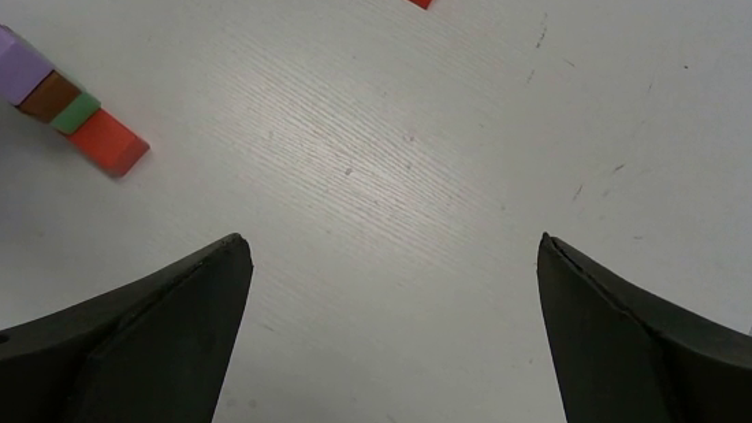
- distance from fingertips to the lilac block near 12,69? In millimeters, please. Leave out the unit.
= 265
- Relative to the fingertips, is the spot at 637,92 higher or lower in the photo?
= higher
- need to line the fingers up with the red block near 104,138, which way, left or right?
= left
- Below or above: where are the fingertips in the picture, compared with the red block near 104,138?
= below
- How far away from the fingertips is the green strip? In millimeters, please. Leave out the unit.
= 297
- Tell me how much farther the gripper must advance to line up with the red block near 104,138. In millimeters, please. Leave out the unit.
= 171
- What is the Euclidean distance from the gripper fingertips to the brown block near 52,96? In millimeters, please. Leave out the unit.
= 275
